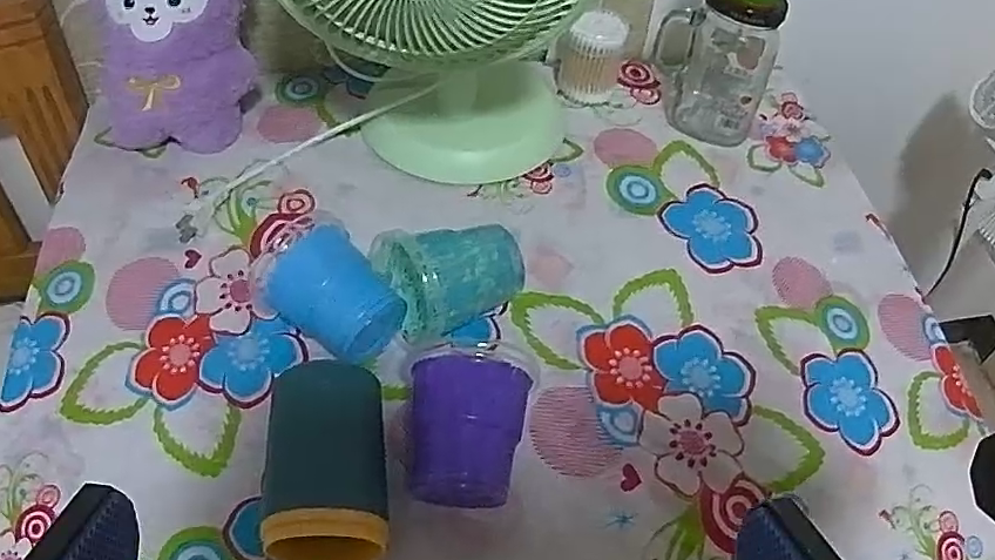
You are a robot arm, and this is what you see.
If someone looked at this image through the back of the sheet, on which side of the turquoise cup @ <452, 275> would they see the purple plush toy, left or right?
Right.
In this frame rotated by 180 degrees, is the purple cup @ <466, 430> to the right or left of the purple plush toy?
Left.
